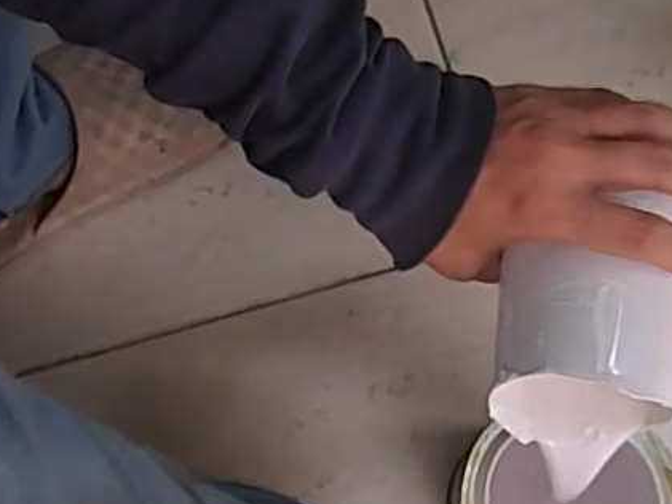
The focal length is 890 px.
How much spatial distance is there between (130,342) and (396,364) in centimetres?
16.3

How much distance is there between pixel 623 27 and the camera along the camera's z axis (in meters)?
0.60

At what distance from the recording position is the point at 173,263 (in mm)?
568

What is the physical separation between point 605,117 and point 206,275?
296 mm

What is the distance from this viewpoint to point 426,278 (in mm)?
550

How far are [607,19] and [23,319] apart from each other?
17.03 inches

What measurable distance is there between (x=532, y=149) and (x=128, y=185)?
0.31 m

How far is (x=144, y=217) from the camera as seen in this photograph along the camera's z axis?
574 millimetres

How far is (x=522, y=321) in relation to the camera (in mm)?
345

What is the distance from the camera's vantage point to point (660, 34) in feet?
1.96

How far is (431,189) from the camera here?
13.52 inches

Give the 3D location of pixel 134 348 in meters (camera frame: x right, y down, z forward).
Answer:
(-0.121, 0.059, 0.553)

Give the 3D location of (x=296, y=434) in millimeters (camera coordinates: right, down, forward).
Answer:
(-23, 109, 535)

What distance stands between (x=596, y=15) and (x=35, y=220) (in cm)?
39.6

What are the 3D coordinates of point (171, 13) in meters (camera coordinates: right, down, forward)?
(-0.056, -0.082, 0.310)

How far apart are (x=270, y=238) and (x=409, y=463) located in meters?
0.16

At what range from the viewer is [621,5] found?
0.61 meters

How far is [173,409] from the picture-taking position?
21.44 inches
